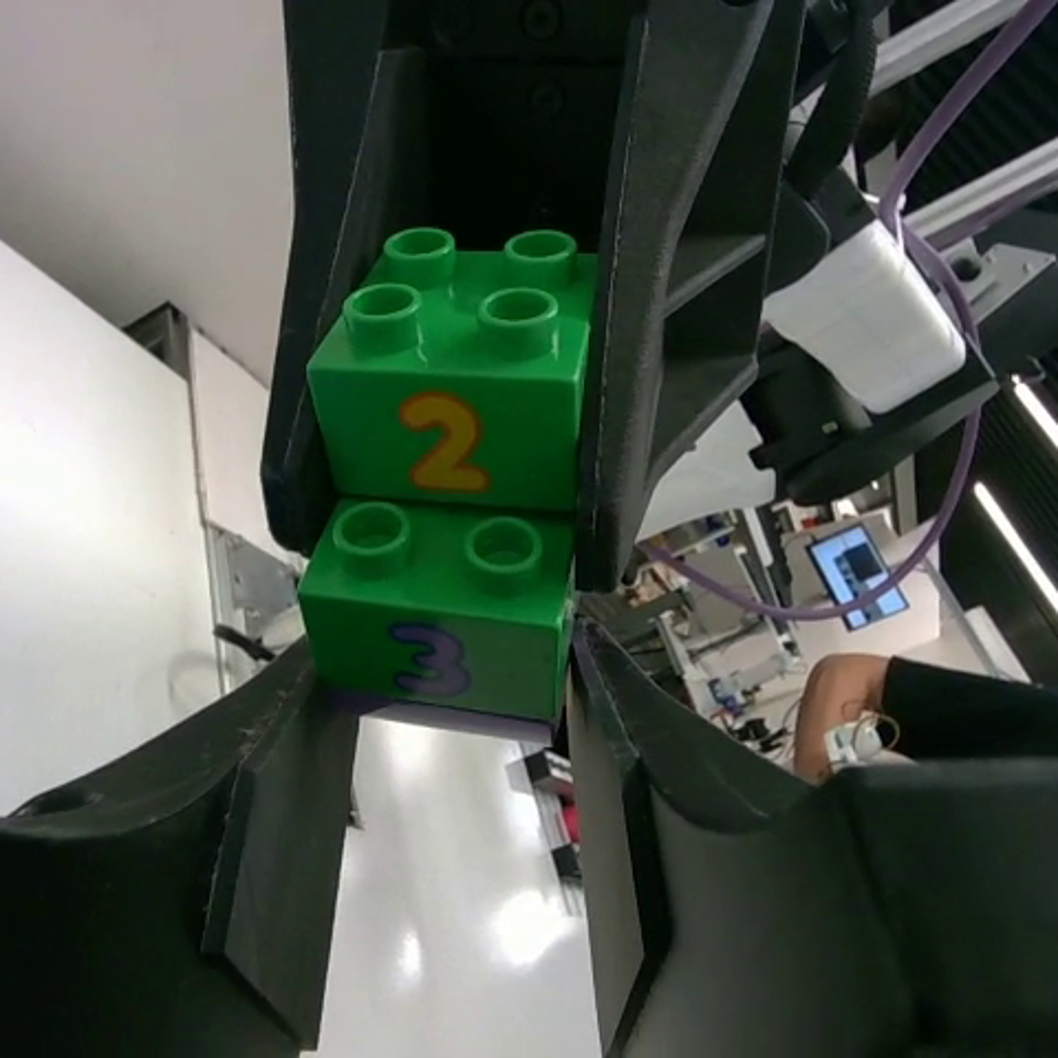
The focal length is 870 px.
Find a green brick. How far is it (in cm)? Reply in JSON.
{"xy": [450, 364], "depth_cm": 9.5}
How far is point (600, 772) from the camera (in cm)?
9.1
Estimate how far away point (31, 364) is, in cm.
51.2
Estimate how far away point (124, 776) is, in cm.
8.1
